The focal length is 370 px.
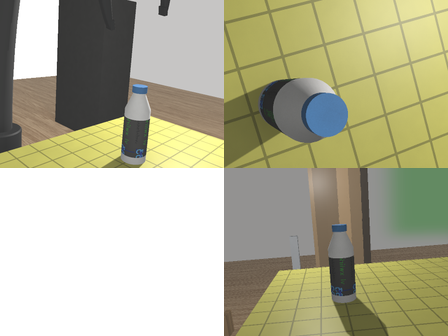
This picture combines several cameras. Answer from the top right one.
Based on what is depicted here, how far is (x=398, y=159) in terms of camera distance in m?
0.441

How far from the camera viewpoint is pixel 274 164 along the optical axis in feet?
1.285

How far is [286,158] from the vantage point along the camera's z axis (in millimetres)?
396

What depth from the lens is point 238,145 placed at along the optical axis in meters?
0.379

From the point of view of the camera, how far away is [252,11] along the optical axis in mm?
384

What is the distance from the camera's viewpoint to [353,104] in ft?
1.385

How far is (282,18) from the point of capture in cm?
39.5
